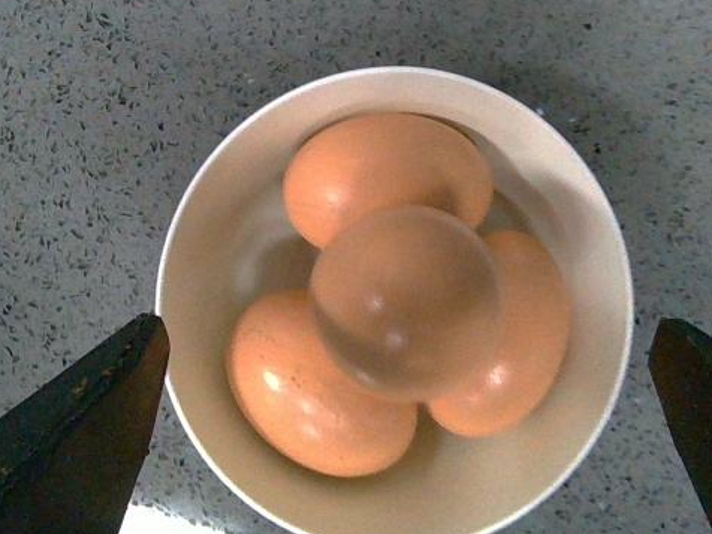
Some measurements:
Quick sanity check: is the egg at x=406, y=302 closer than 1 cm to the end effector tips? Return a boolean.
Answer:
false
